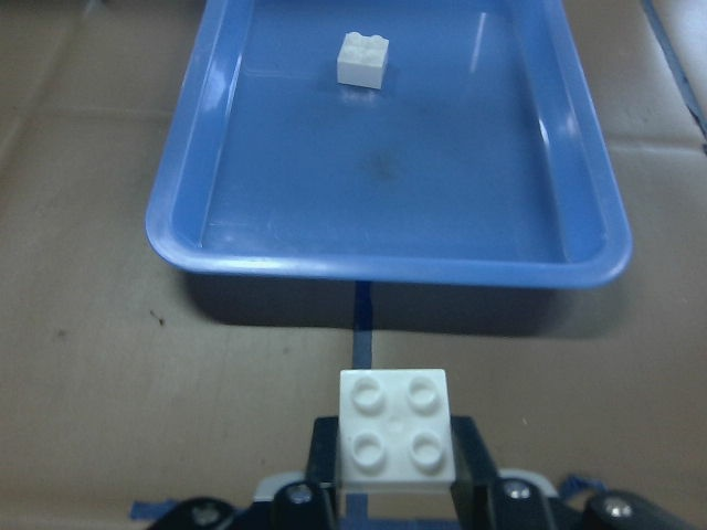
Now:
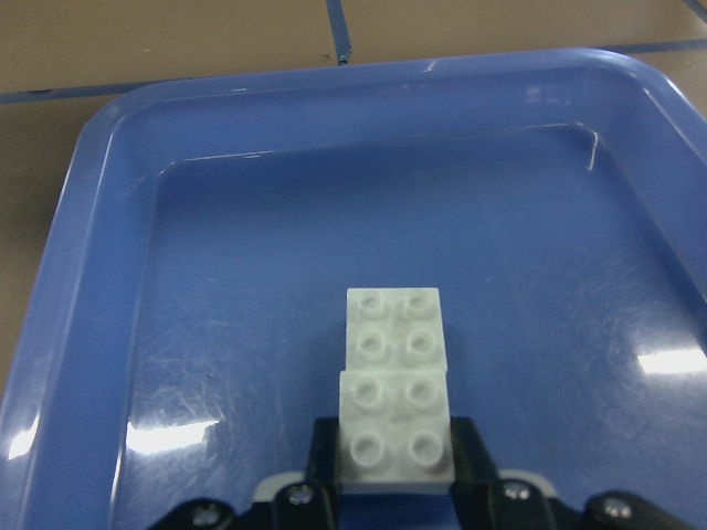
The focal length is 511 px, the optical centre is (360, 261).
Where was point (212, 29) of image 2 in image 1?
out of view
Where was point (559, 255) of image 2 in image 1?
[461, 51]
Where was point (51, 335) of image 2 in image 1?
[214, 32]
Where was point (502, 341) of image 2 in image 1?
[417, 79]
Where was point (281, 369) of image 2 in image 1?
[311, 74]
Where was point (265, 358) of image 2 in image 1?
[304, 69]
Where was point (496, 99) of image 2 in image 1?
out of view
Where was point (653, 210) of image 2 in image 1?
[520, 39]
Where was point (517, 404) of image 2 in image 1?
[415, 100]
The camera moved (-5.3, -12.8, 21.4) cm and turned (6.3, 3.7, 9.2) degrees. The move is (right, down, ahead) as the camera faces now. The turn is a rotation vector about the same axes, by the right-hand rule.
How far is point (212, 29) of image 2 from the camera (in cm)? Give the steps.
Match in image 1: out of view, so can't triangulate
Depth by eye ≈ 33.3 cm
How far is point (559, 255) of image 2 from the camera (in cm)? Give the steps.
Match in image 1: (461, 51)
Lens distortion: small
Without the rotation = (461, 51) rotated by (-6.3, -3.7, -9.2) degrees = (395, 105)
Shift in x = 395 − 559 = -164 px
Pixels from centre = 395 − 360 = 35 px
Depth = (focal length × move right − pixels from centre × move ahead) / shift = (511 × (-5.3) − 35 × 21.4) / (-164) = (-2708.3 − 749) / (-164) = -3457.3 / (-164) = 21.1 cm
